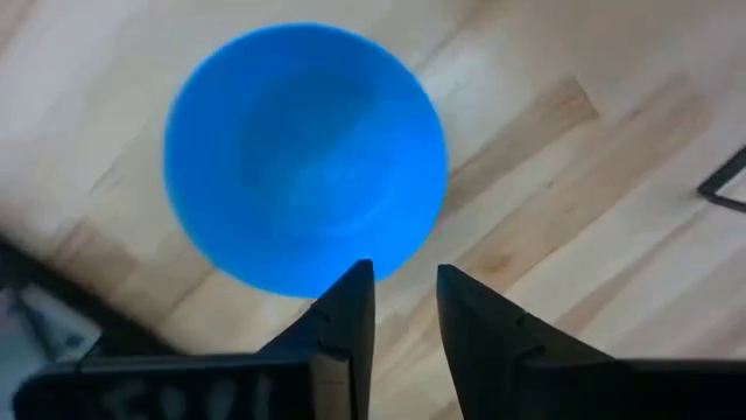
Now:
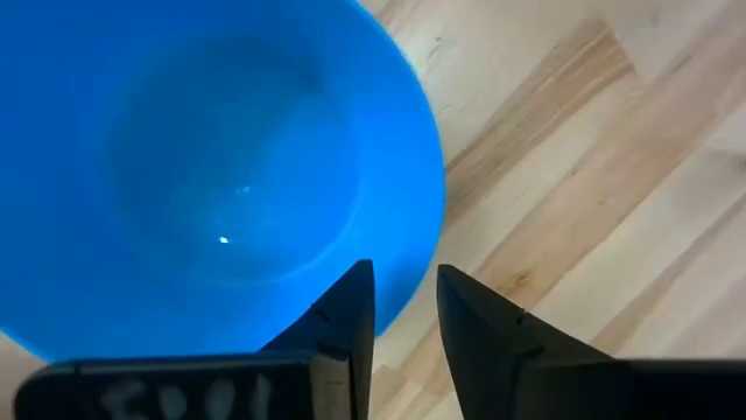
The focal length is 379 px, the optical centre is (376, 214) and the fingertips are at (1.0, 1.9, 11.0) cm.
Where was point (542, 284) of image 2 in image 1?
[521, 266]
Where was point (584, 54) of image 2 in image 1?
[561, 101]
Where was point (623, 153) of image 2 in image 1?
[588, 175]
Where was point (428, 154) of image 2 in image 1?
[435, 165]
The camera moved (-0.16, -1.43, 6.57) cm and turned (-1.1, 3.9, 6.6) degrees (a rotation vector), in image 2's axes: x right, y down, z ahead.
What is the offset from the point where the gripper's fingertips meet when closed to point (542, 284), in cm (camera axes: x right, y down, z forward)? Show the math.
In image 1: (521, 266)
Lens distortion: small
With the camera's turn undone = (521, 266) rotated by (1.1, -3.9, -6.6) degrees = (496, 242)
Disparity in x = 496 - 542 = -46 px
Pixels from centre = 496 - 376 = 120 px
Depth = (focal length * move right - pixels from centre * move ahead) / disparity = (379 * (-0.16) - 120 * 6.57) / (-46) = (-60.64 - 788.4) / (-46) = -849.04 / (-46) = 18.5 cm
Right of the camera = (x - centre x) * depth / focal length = (542 - 376) * 18.5 / 379 = 8.1 cm
Down from the camera = (y - centre y) * depth / focal length = (284 - 214) * 18.5 / 379 = 3.4 cm
From the fingertips = (right, down, depth) - fingertips = (8.1, 3.4, 18.5) - (1.0, 1.9, 11.0) = (7.1, 1.5, 7.5) cm
Would the fingertips close on that exact spot? no
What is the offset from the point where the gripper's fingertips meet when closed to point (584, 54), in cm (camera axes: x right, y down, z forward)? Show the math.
In image 1: (561, 101)
Lens distortion: small
With the camera's turn undone = (561, 101) rotated by (1.1, -3.9, -6.6) degrees = (517, 78)
Disparity in x = 517 - 584 = -67 px
Pixels from centre = 517 - 376 = 141 px
Depth = (focal length * move right - pixels from centre * move ahead) / disparity = (379 * (-0.16) - 141 * 6.57) / (-67) = (-60.64 - 926.37) / (-67) = -987.01 / (-67) = 14.7 cm
Right of the camera ~ 8.2 cm
Down from the camera ~ -6.3 cm
From the fingertips = (right, down, depth) - fingertips = (8.2, -6.3, 14.7) - (1.0, 1.9, 11.0) = (7.2, -8.2, 3.7) cm
Would the fingertips close on that exact spot? no
